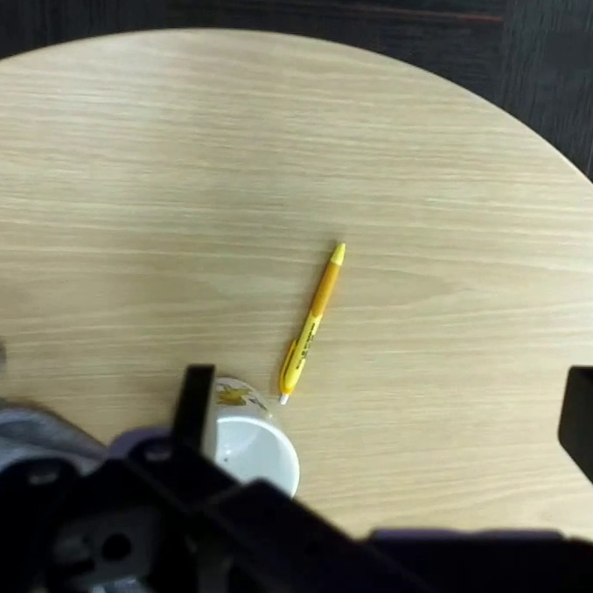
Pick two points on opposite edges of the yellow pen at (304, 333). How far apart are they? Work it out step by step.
Actual span ≈ 13.4 cm
Endpoints: (279, 400), (339, 243)
Span in the image = √((339 − 279)² + (400 − 243)²) = 168 px
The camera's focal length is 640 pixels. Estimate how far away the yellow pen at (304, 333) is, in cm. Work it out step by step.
Distance = focal length × actual span / span in the image = 640 × 13.4 / 168 = 51.0 cm
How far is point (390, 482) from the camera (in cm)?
56.9
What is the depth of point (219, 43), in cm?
42.2
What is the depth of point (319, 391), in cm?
52.7
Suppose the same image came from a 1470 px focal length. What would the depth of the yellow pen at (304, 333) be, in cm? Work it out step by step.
Distance = focal length × actual span / span in the image = 1470 × 13.4 / 168 = 117.2 cm
